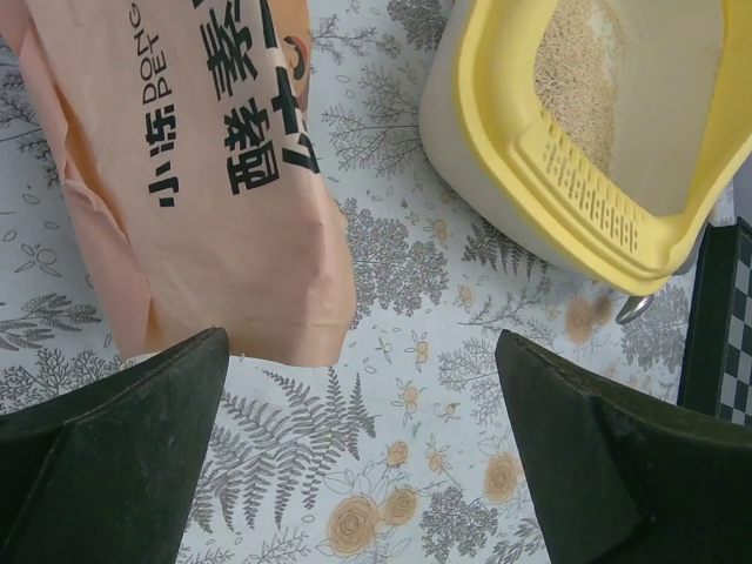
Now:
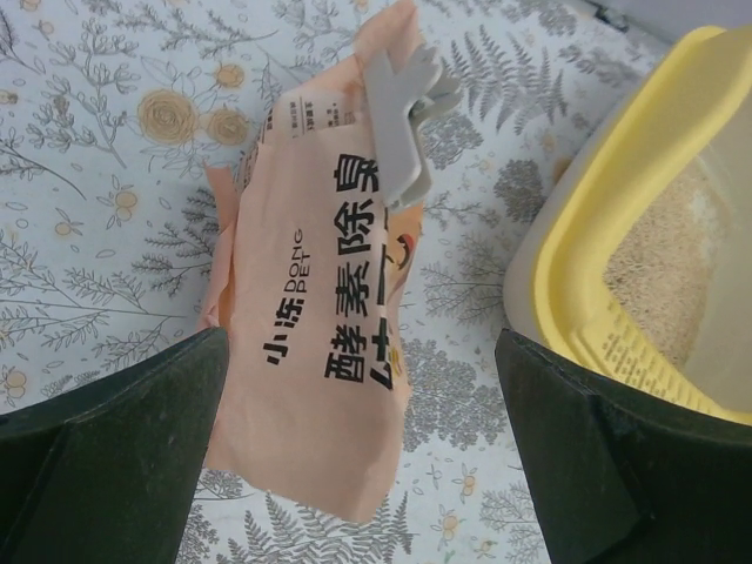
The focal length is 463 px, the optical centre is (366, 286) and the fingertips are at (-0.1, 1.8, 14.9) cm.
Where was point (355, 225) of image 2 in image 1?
out of view
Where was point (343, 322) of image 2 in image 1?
[230, 106]
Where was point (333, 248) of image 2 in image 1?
[184, 3]
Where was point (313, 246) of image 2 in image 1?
[157, 18]
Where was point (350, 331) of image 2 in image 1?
[244, 113]
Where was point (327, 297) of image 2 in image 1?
[200, 84]
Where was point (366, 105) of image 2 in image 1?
out of view
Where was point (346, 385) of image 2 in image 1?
[262, 193]
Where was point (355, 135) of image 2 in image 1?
out of view
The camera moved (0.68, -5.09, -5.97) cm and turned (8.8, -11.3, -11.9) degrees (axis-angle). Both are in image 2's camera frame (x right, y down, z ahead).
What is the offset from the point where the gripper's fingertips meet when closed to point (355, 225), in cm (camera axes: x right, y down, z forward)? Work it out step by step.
Same point in image 1: out of view, so can't triangulate
Estimated depth ≈ 19.7 cm
Right of the camera = (x − centre x) × depth / focal length = (355 − 366) × 19.7 / 463 = -0.5 cm
Down from the camera = (y − centre y) × depth / focal length = (225 − 286) × 19.7 / 463 = -2.6 cm
Offset = (right, down, depth) − fingertips = (-0.5, -2.6, 19.7) − (-0.1, 1.8, 14.9) = (-0.4, -4.4, 4.8) cm
Between the fingers? no
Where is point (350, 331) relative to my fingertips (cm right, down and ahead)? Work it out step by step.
Same point in image 1: (244, 113)
Lens distortion: small
With the camera's turn undone = (244, 113) rotated by (-8.8, 11.3, 11.9) degrees = (369, 182)
Shift in y = 182 − 331 = -149 px
Pixels from centre = 182 − 286 = -104 px
Depth = (focal length × move down − pixels from centre × move ahead) / shift = (463 × (-5.09) − (-104) × (-5.97)) / (-149) = (-2356.67 − 620.88) / (-149) = -2977.55 / (-149) = 20.0 cm
Right of the camera = (x − centre x) × depth / focal length = (350 − 366) × 20.0 / 463 = -0.7 cm
Down from the camera = (y − centre y) × depth / focal length = (331 − 286) × 20.0 / 463 = 1.9 cm
Offset = (right, down, depth) − fingertips = (-0.7, 1.9, 20.0) − (-0.1, 1.8, 14.9) = (-0.6, 0.1, 5.1) cm
Between the fingers? no
